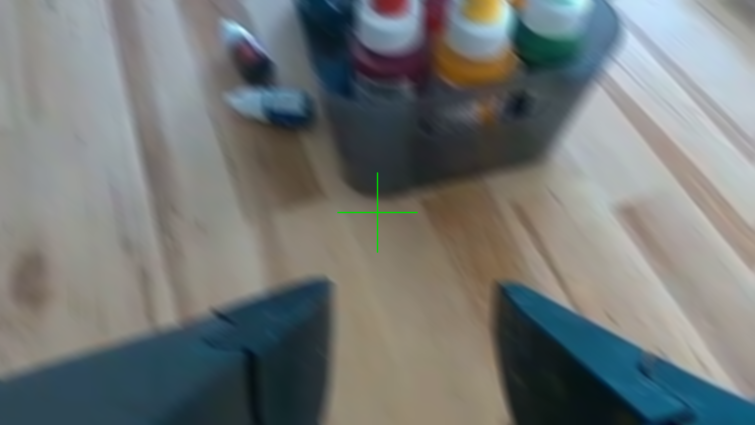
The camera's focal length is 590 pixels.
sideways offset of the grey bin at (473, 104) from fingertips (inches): right: 1.4
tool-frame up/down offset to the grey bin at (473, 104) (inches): up: 0.3
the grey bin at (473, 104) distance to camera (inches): 9.8
